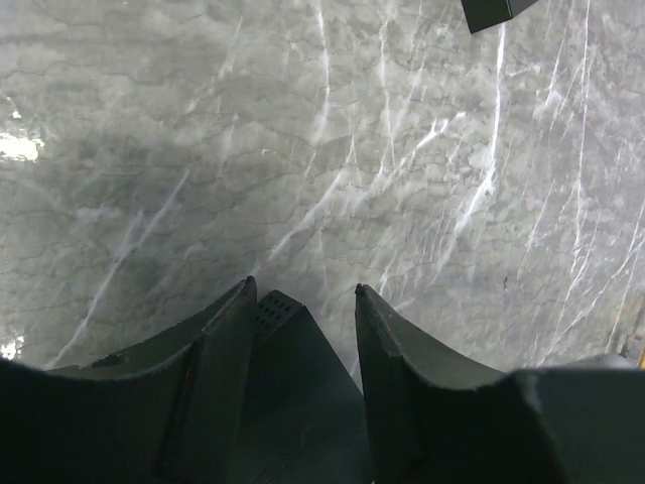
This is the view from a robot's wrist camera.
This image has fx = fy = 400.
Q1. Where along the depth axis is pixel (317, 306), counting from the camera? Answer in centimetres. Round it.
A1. The camera is 18 centimetres from pixel (317, 306).

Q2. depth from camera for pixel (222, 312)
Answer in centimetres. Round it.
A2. That's 11 centimetres.

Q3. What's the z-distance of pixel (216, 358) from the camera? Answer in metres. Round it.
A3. Approximately 0.09 metres.

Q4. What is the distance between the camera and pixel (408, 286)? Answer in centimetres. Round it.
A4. 21 centimetres from the camera.

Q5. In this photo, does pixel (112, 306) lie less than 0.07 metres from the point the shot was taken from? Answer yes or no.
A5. No.

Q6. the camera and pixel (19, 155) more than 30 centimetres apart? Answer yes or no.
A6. No.

